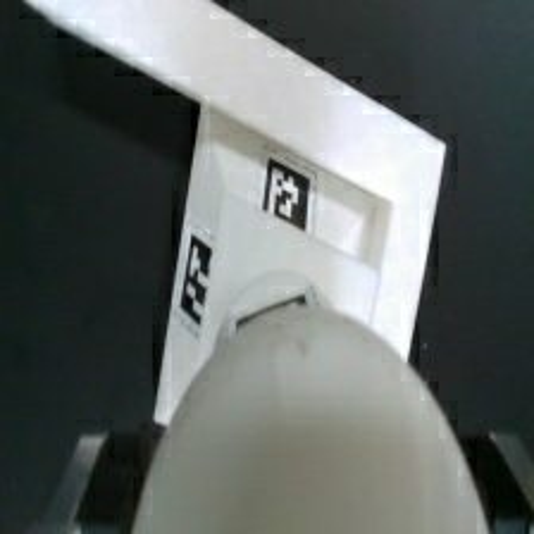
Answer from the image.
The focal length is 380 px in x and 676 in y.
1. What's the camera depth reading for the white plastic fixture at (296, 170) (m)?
0.175 m
